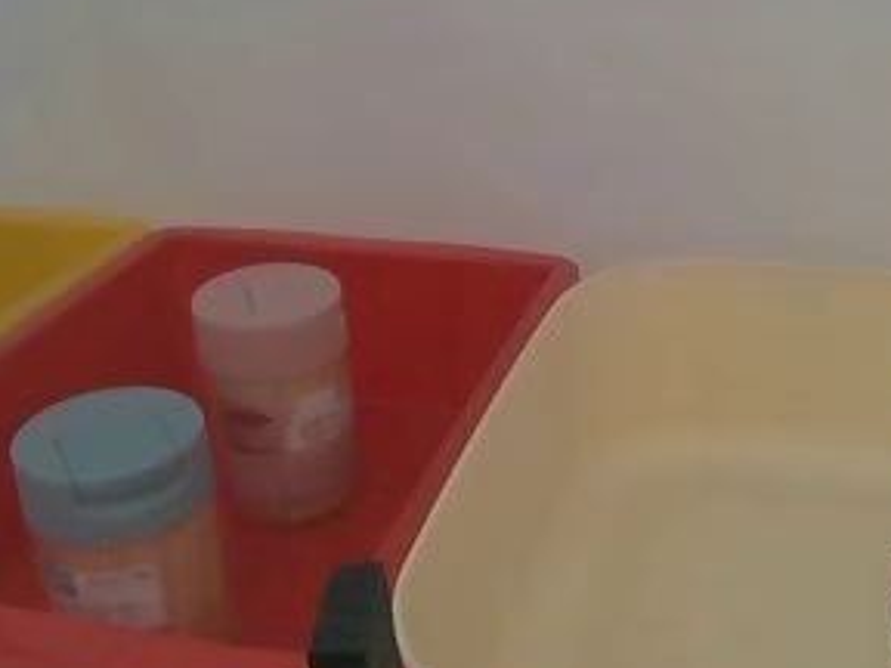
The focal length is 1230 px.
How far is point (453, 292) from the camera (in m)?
0.474
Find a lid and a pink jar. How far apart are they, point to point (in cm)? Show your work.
Lid: at (109, 468), depth ≈ 31.0 cm
Pink jar: at (267, 316), depth ≈ 39.3 cm
Gap in the image plane ≈ 4.3 cm
Depth gap = 39.3 - 31.0 = 8.3 cm
Total distance = √(gap in the image plane² + depth gap²) = √(4.3² + 8.3²) = 9.3 cm
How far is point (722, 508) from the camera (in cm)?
44.0
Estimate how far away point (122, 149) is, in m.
0.576
